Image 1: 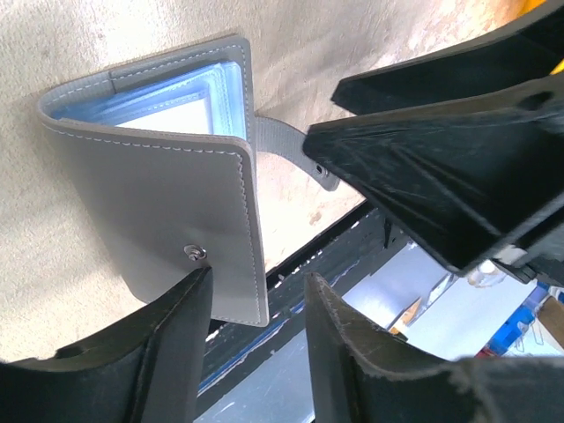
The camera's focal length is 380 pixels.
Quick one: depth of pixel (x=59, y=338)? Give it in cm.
19.0 cm
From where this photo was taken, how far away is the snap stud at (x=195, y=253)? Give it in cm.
14.0 cm
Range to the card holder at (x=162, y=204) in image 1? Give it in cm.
12.4 cm
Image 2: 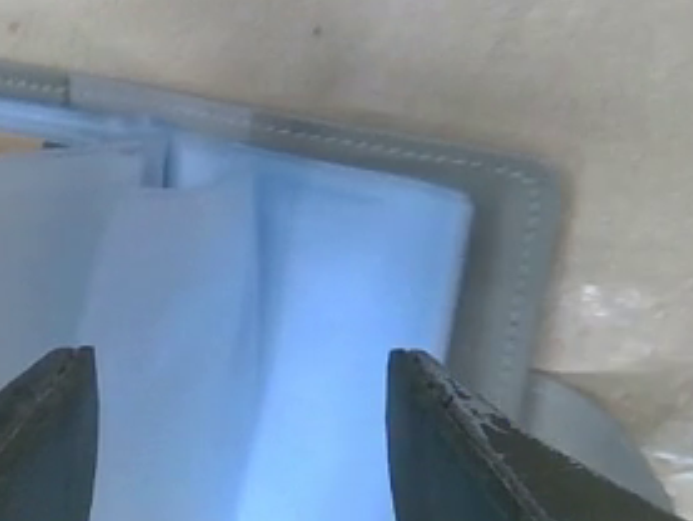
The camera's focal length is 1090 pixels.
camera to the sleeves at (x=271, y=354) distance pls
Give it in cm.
21.6 cm
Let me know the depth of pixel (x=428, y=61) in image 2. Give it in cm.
19.9 cm
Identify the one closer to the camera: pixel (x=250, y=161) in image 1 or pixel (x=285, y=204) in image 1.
pixel (x=250, y=161) in image 1
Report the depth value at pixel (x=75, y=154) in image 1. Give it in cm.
11.9 cm
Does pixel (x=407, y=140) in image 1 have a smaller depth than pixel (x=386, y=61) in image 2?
yep
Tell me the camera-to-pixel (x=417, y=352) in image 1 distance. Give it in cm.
7.2 cm
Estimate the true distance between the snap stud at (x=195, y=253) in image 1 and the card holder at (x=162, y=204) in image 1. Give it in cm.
2.5 cm
